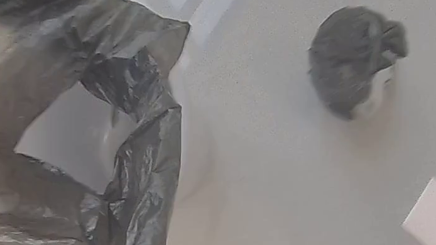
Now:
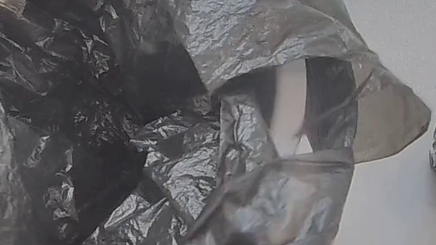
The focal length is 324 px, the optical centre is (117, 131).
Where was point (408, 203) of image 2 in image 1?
[308, 109]
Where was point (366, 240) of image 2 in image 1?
[283, 142]
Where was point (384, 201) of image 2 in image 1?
[290, 112]
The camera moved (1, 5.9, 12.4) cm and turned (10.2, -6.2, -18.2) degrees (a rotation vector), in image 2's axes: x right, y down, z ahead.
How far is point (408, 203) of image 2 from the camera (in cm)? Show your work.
In image 1: (308, 109)
Lens distortion: too large to triangulate
Estimated depth ≈ 23.7 cm
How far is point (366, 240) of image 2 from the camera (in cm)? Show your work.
In image 1: (283, 142)
Lens distortion: too large to triangulate
Estimated depth ≈ 24.6 cm
